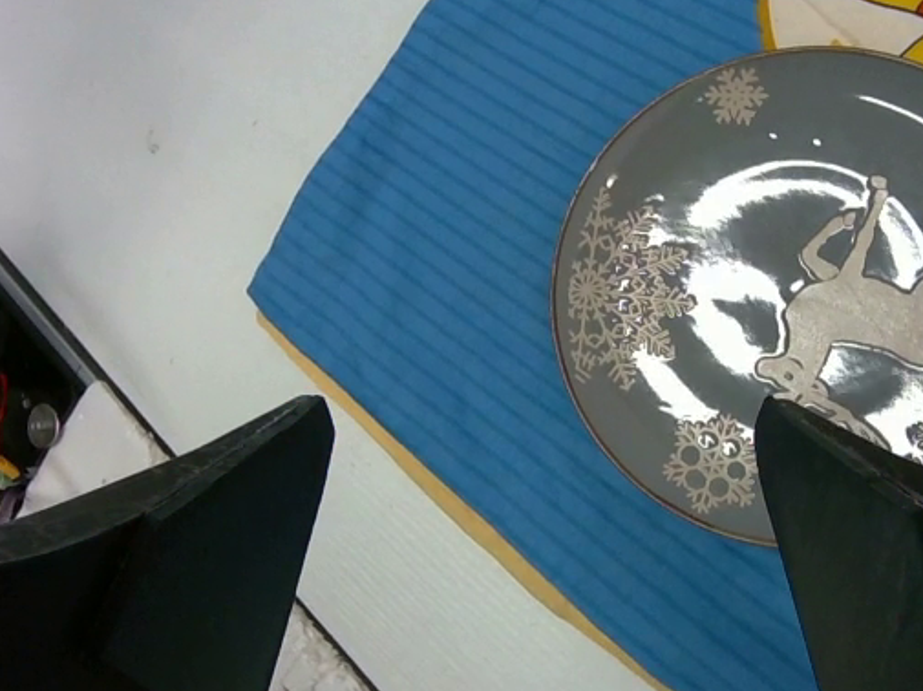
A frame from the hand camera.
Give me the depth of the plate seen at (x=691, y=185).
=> 33.0 cm.
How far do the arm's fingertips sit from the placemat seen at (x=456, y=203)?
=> 25.1 cm.
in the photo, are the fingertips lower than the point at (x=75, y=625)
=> No.
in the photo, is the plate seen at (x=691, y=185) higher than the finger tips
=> Yes.
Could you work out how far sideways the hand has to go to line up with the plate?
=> Right: 6.9 cm.
